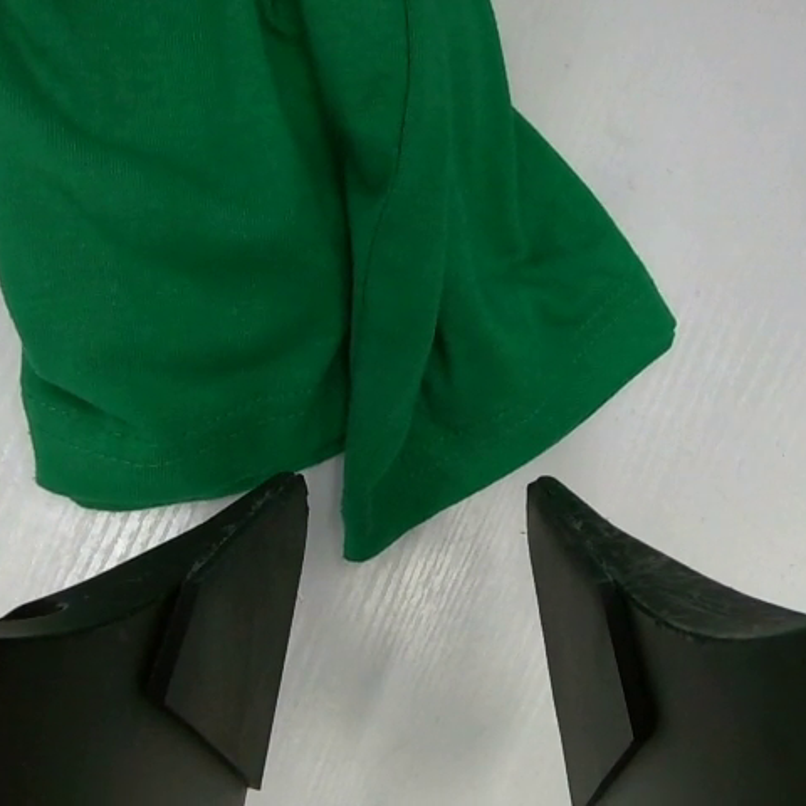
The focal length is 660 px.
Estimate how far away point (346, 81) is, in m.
0.134
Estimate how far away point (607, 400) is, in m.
0.192
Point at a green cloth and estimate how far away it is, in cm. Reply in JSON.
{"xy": [291, 242], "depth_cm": 14.6}
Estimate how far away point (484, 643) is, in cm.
19.5
